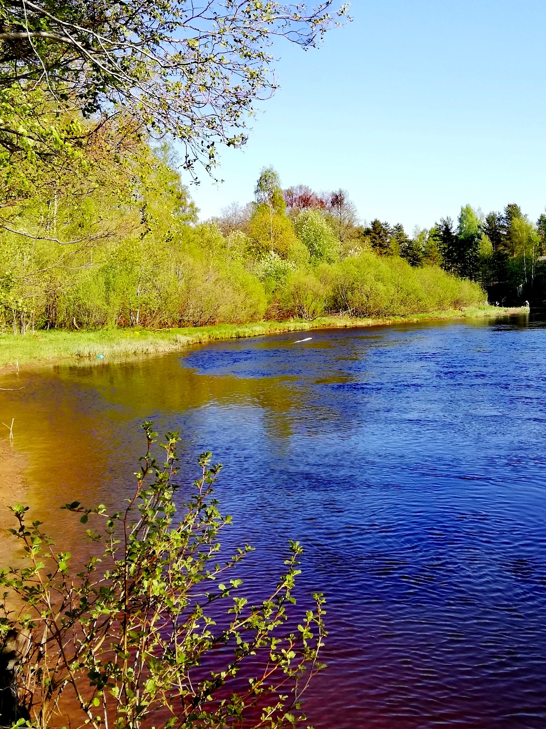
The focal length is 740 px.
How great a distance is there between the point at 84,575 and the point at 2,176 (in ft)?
28.4

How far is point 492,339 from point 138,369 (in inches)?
980

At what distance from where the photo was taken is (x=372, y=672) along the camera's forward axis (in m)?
8.27

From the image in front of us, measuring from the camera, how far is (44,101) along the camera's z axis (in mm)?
8040

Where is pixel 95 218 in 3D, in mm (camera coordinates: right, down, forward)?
(-6727, -5595, 28239)

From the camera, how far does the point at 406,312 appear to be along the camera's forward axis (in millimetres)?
74180

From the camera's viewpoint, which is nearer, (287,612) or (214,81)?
(214,81)

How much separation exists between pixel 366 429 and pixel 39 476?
8985mm

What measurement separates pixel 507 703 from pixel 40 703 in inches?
181

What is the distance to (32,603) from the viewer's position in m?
4.80

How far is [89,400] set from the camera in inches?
1074

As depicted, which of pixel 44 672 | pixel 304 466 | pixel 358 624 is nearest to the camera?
pixel 44 672

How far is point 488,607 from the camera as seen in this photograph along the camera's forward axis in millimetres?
9764

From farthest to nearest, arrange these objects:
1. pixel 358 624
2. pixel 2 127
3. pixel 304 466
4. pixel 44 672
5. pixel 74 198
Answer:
pixel 304 466 > pixel 74 198 > pixel 358 624 > pixel 2 127 > pixel 44 672

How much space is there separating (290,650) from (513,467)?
41.5ft

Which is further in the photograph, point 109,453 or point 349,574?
point 109,453

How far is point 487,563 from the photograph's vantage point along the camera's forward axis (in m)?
11.1

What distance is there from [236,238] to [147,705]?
236ft

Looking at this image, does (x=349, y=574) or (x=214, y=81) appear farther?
(x=349, y=574)

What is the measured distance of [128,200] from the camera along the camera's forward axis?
353 inches

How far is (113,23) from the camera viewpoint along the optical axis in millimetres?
7433

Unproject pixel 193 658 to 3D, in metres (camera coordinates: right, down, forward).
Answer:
(-0.49, 1.83, 4.75)

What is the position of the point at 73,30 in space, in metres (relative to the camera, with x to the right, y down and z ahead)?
(-1.97, -3.31, 7.24)
